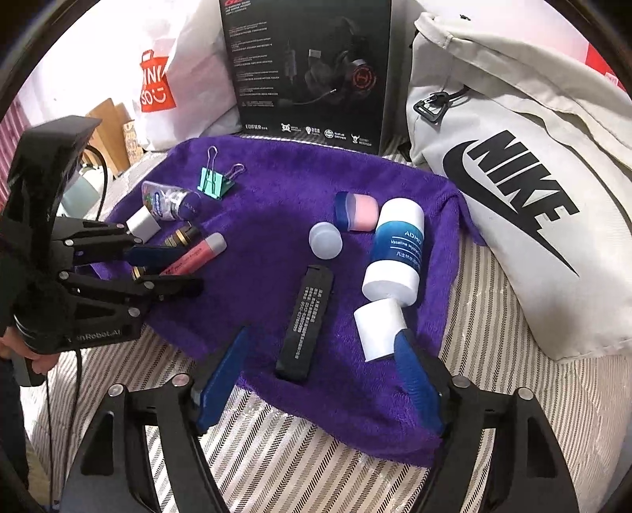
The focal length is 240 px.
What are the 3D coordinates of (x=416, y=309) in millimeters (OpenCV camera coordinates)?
(63, 27, 149)

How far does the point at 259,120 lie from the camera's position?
0.957 ft

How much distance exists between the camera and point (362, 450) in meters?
0.105

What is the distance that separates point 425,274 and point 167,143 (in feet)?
1.359

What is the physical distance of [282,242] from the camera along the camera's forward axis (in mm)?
197

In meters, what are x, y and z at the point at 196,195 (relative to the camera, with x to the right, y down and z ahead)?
(-0.122, -0.071, 0.210)

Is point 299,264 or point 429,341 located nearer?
point 429,341

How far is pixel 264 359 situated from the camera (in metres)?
0.145

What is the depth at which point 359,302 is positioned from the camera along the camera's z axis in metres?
0.165

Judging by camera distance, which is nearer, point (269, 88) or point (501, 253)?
point (501, 253)

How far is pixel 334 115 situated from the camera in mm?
248

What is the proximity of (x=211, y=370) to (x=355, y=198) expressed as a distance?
0.542 feet

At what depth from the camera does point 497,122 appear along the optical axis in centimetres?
12.7

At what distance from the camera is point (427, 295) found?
14.3 cm

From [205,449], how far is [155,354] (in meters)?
0.084

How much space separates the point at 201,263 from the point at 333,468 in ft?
0.585

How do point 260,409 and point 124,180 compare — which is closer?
point 260,409

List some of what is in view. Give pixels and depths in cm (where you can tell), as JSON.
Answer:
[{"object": "round white cap", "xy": [326, 241], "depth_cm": 17.0}, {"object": "small white cylinder", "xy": [379, 328], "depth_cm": 12.8}, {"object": "white shopping bag", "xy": [174, 79]}, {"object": "blue-pink case", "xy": [356, 211], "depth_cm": 18.8}, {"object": "black bar", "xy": [306, 324], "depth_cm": 14.7}, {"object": "blue-and-white tube", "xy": [395, 253], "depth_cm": 14.4}]
